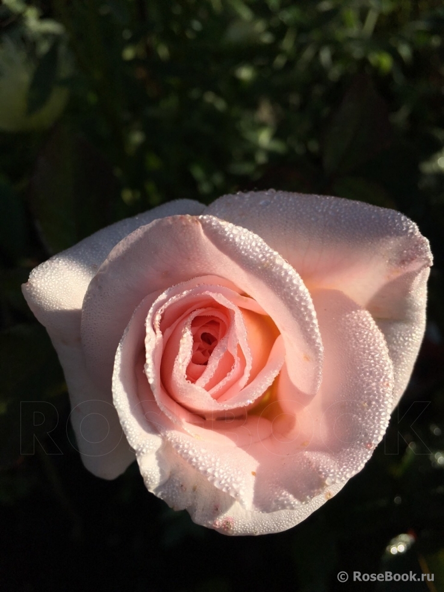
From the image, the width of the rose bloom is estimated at 8.5 cm.
